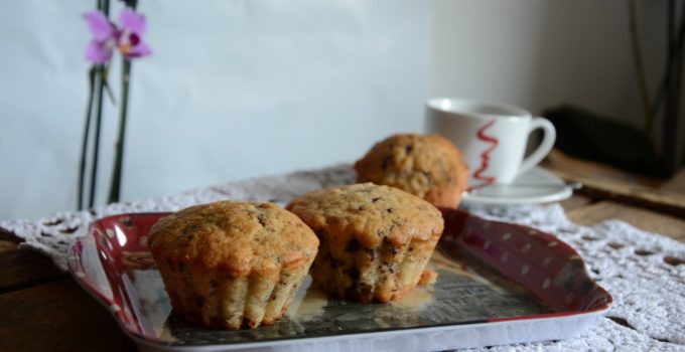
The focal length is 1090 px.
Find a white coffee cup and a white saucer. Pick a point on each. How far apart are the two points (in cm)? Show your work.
White coffee cup: pixel (490, 137), depth ≈ 77.7 cm
White saucer: pixel (522, 190), depth ≈ 79.0 cm
Offset across the image ≈ 4.6 cm
Depth offset = 79.0 - 77.7 = 1.3 cm
Total distance = √(offset across the image² + depth offset²) = √(4.6² + 1.3²) = 4.8 cm
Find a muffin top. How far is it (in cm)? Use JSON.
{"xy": [234, 237], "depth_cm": 52.6}
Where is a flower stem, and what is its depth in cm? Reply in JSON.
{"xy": [121, 134], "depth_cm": 83.6}
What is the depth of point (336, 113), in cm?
104.8
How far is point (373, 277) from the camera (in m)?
0.565
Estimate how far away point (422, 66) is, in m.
1.103
